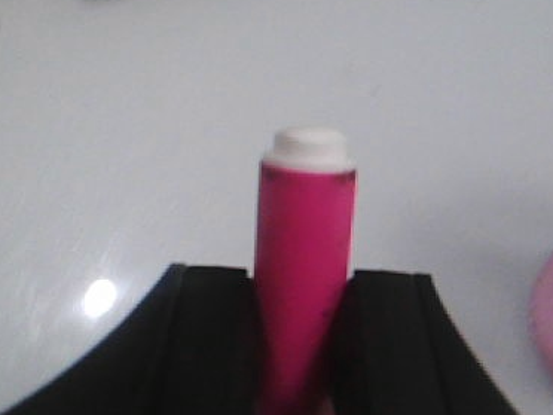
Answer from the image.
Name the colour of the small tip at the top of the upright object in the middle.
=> The tip is white.
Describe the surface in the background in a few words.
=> A plain, shiny whitish-grey surface
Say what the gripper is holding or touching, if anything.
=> The gripper is holding a pink cylindrical object with a white tip that looks like a marker.
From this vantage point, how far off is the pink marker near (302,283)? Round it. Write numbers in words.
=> Eleven centimetres.
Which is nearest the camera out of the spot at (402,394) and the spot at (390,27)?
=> The spot at (402,394).
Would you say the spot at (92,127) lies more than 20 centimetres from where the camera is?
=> Yes.
